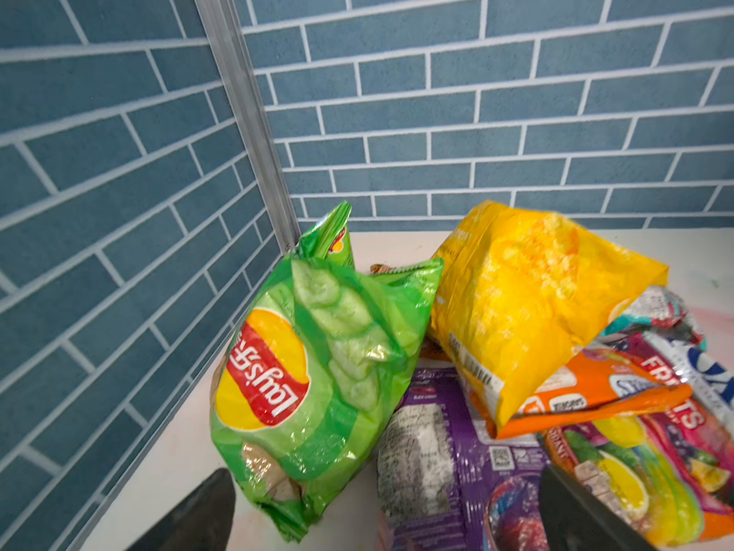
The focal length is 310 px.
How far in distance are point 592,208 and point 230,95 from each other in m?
0.52

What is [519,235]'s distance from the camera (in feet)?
0.52

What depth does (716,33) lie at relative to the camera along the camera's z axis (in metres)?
0.31

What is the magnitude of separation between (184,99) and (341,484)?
0.41 m

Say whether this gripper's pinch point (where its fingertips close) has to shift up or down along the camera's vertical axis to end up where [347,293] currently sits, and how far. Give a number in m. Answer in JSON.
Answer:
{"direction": "up", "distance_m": 0.047}

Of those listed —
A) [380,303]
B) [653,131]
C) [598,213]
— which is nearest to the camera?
[380,303]

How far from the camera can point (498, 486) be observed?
155 millimetres

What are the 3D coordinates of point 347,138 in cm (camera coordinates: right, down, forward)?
(-2.8, -18.2, 46.7)

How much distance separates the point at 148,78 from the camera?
34.0 cm

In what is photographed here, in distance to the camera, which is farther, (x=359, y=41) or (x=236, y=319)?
(x=236, y=319)

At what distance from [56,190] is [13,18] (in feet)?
0.35

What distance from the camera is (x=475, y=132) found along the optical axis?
1.370 feet

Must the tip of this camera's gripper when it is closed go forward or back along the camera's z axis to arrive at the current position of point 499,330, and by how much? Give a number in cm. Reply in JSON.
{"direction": "forward", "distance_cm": 5.3}

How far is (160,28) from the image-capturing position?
1.170 ft

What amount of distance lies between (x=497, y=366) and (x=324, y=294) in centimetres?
10.2

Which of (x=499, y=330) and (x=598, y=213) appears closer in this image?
(x=499, y=330)

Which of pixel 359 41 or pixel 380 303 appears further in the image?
pixel 359 41

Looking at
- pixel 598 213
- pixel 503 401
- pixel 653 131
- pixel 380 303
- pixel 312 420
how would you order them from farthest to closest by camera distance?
1. pixel 598 213
2. pixel 653 131
3. pixel 312 420
4. pixel 380 303
5. pixel 503 401

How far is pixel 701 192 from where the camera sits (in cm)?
38.5

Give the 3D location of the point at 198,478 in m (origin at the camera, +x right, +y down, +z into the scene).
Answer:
(-0.131, 0.148, 0.237)

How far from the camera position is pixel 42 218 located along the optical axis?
25.2cm

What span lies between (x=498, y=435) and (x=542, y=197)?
1.313 feet

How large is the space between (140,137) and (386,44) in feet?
0.94

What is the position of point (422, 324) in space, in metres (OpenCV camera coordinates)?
(0.031, 0.026, 0.166)

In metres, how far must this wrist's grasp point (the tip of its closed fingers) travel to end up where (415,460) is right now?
0.10

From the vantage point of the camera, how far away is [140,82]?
332 mm

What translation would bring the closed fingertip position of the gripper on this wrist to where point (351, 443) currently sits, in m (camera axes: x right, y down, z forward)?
(-0.014, 0.036, 0.089)
